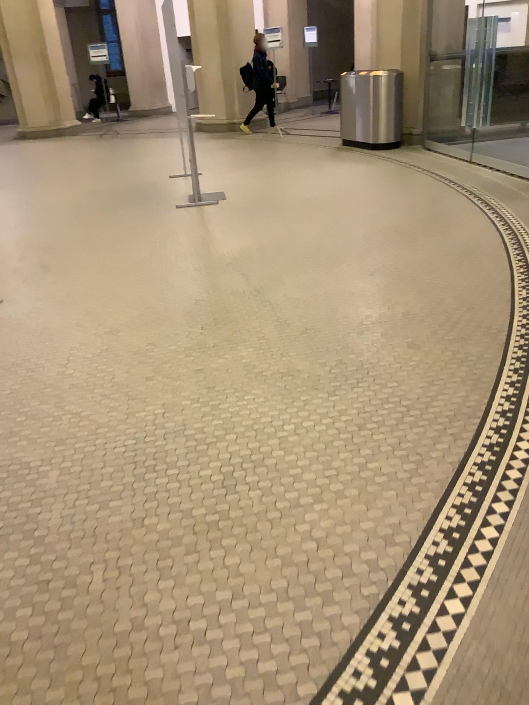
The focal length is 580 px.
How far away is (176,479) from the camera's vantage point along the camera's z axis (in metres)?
2.11

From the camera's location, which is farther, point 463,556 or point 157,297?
point 157,297

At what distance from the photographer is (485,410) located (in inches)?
92.7

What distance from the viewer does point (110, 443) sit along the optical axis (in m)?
2.34

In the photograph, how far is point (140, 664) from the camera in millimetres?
1456

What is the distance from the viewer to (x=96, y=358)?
10.0ft

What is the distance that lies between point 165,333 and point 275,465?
4.54ft

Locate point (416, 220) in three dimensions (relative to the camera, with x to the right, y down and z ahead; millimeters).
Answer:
(1285, -1048, 4918)

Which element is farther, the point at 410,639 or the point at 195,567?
the point at 195,567

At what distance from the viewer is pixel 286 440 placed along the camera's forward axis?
228 centimetres

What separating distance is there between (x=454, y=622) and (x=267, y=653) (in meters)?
0.49

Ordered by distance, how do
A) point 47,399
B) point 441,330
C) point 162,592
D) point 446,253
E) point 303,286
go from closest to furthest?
1. point 162,592
2. point 47,399
3. point 441,330
4. point 303,286
5. point 446,253

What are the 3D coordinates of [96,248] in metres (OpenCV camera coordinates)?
(-1.41, -0.82, 4.93)

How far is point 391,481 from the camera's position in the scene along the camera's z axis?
2.01 m

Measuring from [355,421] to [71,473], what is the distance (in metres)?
1.12

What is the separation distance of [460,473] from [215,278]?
8.03 feet

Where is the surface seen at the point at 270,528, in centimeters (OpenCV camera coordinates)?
(2, 58, 185)

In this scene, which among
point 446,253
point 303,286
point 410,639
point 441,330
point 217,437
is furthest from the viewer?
point 446,253

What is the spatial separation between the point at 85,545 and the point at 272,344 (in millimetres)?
1504

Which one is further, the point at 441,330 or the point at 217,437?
the point at 441,330

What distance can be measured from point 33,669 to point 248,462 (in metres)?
0.95

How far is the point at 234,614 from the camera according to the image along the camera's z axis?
1568 mm

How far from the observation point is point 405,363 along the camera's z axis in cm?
276
